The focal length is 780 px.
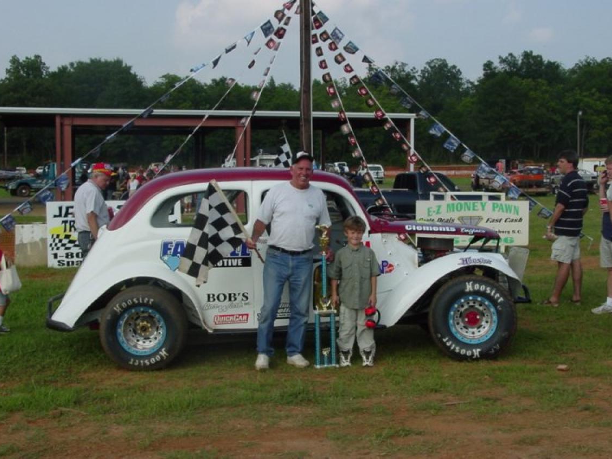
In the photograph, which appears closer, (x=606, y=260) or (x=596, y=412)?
(x=596, y=412)

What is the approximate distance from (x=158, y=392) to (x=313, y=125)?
2670 cm

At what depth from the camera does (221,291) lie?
22.7ft

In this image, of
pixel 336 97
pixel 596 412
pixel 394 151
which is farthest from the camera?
pixel 394 151

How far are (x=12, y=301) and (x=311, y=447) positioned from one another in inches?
256

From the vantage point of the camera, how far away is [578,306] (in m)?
9.73

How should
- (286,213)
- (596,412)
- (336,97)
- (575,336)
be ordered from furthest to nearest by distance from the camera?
(336,97) → (575,336) → (286,213) → (596,412)

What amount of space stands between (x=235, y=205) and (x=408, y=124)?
24.2 m

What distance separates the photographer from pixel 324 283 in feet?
22.5

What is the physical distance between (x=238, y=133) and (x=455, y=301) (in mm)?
21406

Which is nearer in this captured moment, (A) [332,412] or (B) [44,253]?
(A) [332,412]

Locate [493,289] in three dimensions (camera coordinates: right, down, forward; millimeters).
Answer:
(1699, 543, 6997)

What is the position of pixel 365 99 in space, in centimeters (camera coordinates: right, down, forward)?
(95, -206, 1226)

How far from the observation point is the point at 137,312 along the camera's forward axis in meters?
6.70

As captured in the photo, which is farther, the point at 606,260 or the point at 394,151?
the point at 394,151

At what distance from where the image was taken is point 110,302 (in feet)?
22.0

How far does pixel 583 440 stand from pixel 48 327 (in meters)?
4.45

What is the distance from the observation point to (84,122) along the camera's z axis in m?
28.2

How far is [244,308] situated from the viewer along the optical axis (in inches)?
274

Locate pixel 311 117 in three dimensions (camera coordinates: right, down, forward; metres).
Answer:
(0.08, -1.67, 11.53)

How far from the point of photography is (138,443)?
5.02 m

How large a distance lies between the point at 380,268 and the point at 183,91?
60.3 meters

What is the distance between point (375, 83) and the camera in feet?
39.5
